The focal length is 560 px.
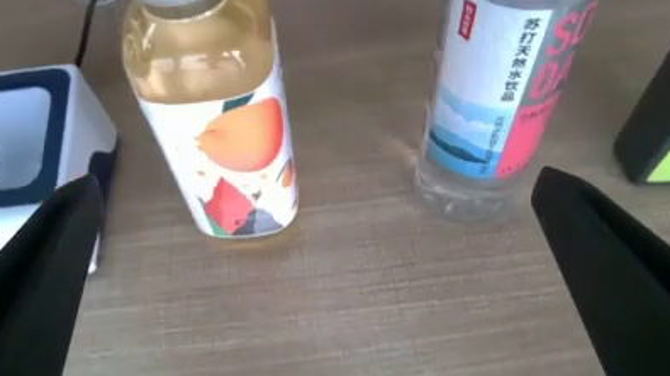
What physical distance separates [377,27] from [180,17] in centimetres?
23.7

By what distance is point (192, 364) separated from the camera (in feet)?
0.921

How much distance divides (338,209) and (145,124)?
0.145 metres

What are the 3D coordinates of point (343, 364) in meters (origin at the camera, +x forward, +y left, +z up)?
(0.286, -0.004, -0.092)

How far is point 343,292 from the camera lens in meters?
0.309

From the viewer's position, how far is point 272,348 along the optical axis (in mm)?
288

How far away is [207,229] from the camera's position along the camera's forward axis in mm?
307

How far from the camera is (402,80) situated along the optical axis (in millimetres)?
393

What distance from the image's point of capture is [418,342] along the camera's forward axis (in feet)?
0.963

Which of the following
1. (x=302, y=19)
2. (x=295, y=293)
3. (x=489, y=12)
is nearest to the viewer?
(x=489, y=12)

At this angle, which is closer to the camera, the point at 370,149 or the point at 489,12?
the point at 489,12

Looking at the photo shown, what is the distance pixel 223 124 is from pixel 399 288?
141 mm

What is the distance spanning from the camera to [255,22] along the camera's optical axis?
0.219 meters

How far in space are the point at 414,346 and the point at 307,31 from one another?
243 millimetres

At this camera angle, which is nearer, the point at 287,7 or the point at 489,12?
the point at 489,12

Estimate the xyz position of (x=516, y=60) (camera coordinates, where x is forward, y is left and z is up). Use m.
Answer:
(0.226, -0.069, 0.049)

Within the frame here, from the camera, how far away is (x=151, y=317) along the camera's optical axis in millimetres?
294

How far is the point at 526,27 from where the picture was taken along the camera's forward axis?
214 millimetres

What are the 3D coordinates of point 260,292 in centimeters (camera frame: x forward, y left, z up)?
(30.6, 4.3, -5.9)

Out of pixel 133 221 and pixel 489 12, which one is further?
pixel 133 221

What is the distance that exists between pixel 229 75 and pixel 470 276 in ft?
0.585

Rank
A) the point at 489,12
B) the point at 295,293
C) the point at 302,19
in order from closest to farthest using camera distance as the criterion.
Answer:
the point at 489,12 → the point at 295,293 → the point at 302,19

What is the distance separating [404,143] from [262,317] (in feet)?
0.483
